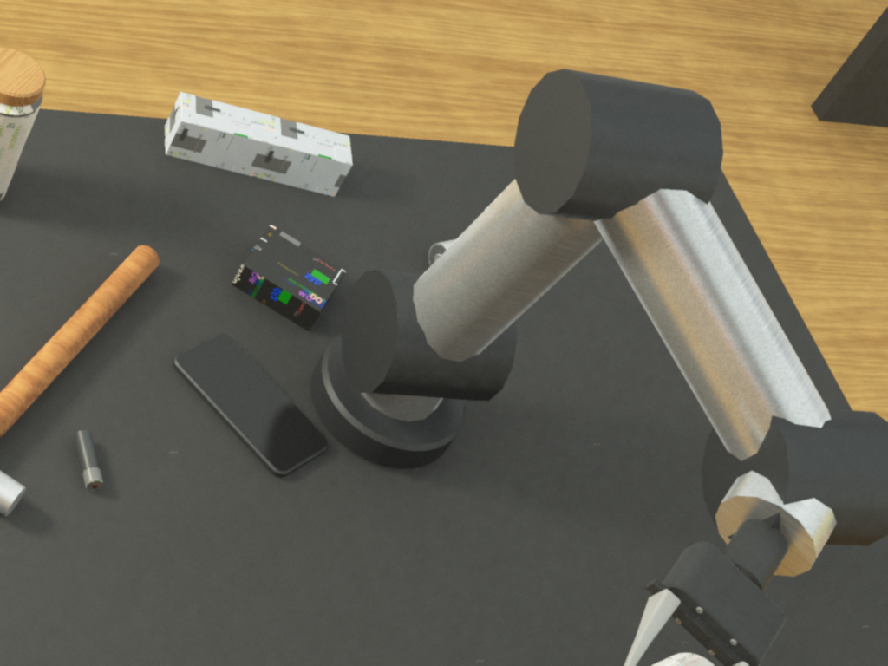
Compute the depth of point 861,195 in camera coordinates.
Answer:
11.6 feet.
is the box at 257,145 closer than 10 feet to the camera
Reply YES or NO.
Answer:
YES.
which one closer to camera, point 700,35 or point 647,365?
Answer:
Point 647,365.
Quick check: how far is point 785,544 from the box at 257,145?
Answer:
2.2 feet.
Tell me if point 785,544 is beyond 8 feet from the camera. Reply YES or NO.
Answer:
NO.
